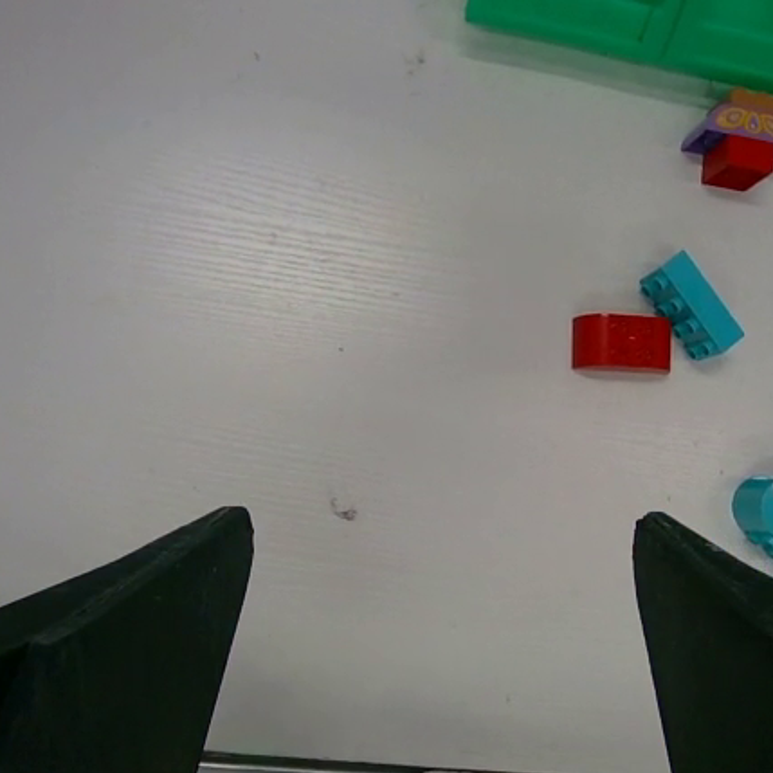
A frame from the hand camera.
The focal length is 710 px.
In the pointing direction, the distance still to close between the jaws and the red brick near (618, 341) is 22.9 centimetres.
The red brick near (618, 341) is positioned to the gripper's right.
